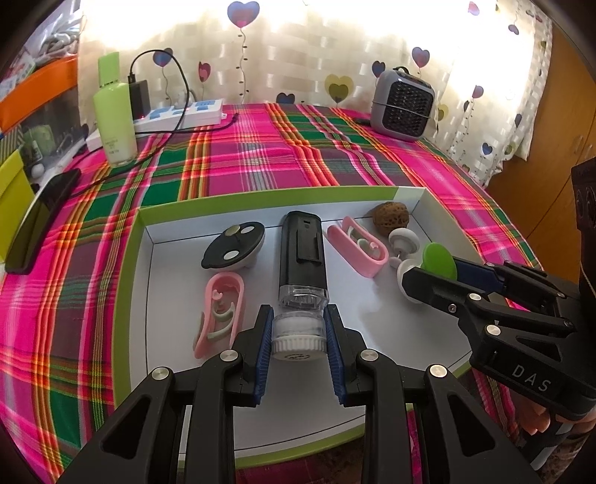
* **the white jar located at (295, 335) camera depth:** 9.9 centimetres
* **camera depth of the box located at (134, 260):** 11.2 centimetres
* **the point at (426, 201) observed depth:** 18.7 centimetres
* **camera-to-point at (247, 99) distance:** 40.2 centimetres
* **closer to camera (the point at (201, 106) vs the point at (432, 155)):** the point at (201, 106)
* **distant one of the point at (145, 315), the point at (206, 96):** the point at (206, 96)
